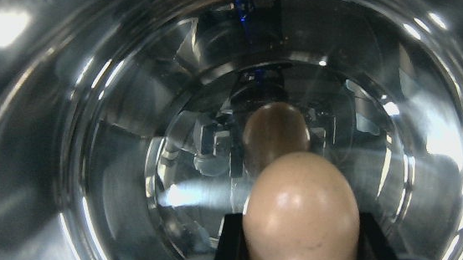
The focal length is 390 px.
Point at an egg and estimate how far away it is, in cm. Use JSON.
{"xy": [301, 221], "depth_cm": 12.3}
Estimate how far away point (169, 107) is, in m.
0.17
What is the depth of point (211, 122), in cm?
17.8
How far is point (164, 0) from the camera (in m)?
0.14
